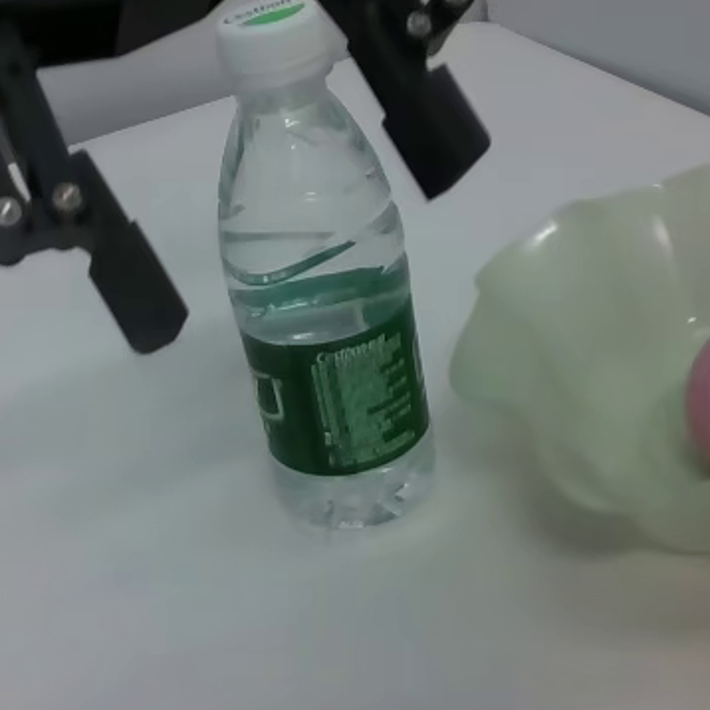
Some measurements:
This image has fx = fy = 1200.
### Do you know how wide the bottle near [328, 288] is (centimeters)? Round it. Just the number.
6

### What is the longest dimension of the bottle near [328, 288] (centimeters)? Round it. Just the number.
18

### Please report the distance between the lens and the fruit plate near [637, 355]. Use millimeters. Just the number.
465

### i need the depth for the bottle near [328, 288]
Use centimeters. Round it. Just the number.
37

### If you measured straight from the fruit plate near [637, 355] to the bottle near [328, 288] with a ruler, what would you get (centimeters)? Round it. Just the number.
15

